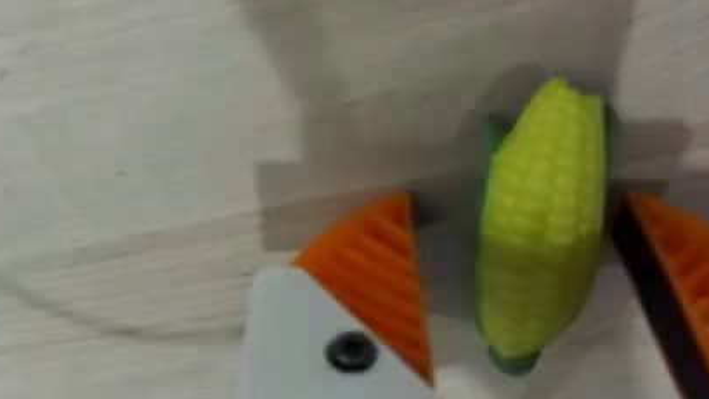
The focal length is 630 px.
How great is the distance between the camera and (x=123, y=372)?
22.1cm

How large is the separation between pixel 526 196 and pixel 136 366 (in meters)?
0.144

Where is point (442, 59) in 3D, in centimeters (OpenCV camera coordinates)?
(2.4, -3.7, 17.1)

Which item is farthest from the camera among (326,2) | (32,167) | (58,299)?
(58,299)

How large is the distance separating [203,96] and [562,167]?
0.331 ft

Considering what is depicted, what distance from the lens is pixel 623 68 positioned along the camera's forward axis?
0.564ft

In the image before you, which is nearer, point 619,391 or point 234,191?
point 234,191

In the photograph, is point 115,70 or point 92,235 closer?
point 115,70

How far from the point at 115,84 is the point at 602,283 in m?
0.160

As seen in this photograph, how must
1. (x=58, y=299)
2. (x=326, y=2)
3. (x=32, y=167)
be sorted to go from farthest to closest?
(x=58, y=299) > (x=32, y=167) > (x=326, y=2)

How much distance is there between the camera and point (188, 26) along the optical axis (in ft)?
0.547

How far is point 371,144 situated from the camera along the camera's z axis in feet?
0.598

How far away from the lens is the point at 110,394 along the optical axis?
225 millimetres

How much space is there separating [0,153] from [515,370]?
0.169m

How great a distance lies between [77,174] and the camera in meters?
0.186

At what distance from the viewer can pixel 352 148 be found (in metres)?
0.183

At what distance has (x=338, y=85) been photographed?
0.174m

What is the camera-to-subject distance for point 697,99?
0.176m

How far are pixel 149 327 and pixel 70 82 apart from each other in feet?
0.277

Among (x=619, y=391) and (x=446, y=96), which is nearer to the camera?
(x=446, y=96)

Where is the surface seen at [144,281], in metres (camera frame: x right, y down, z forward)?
(-0.068, 0.027, 0.204)

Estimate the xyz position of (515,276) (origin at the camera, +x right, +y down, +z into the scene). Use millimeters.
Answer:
(47, 22, 182)

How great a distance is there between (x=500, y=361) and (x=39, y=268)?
0.150m
